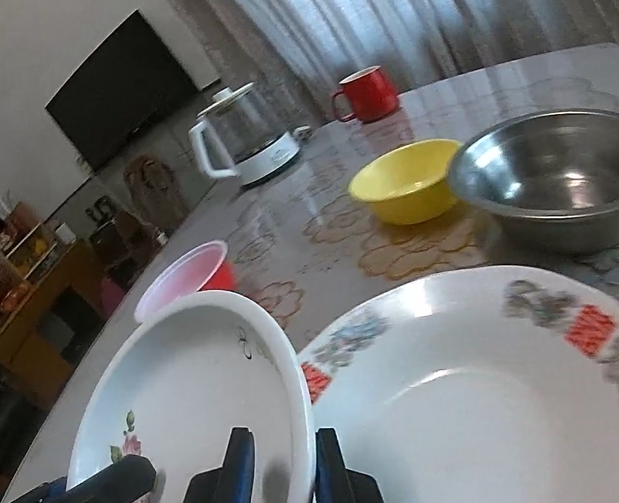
Query: What distance separates pixel (98,27) from the camera? A rough figure will do.
Result: roughly 178 centimeters
Query: Find out if pixel (26,464) is farther than 20 centimeters from the camera
Result: yep
Query: Work out which of pixel (30,396) and pixel (567,202) is closer to the camera.
Result: pixel (567,202)
Query: For this image, is pixel (124,30) less than 300 centimeters away from the camera?
Result: yep
Query: If you stretched a string from pixel (124,30) straight to pixel (567,202), how long would it be? A rough figure will do.
Result: roughly 223 centimeters
Query: How distant is pixel (30,396) from pixel (251,114)? A rough figure will do.
Result: roughly 246 centimeters
Query: Now determine: pixel (251,114) or pixel (67,136), which is farther from the camera?
Result: pixel (67,136)
